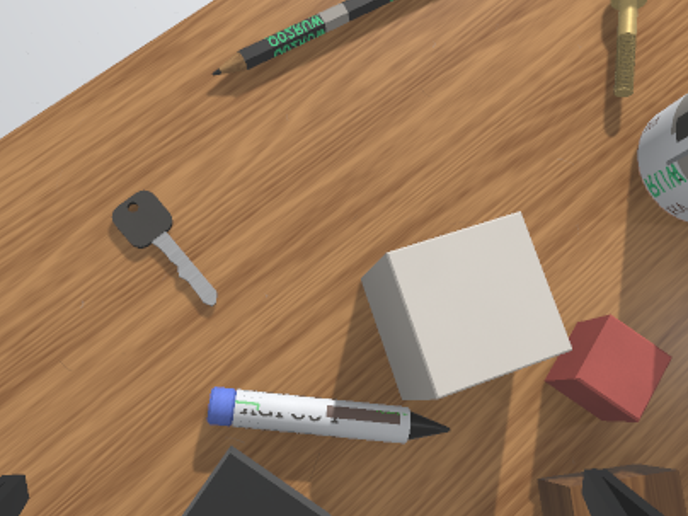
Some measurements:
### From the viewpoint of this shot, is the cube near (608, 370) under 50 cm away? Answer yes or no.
yes

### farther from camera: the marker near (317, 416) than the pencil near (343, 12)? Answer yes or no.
no

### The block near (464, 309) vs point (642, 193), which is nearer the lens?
block near (464, 309)

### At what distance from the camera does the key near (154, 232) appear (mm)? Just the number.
263

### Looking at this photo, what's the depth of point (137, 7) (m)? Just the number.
1.108

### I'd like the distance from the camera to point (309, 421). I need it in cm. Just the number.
24.8

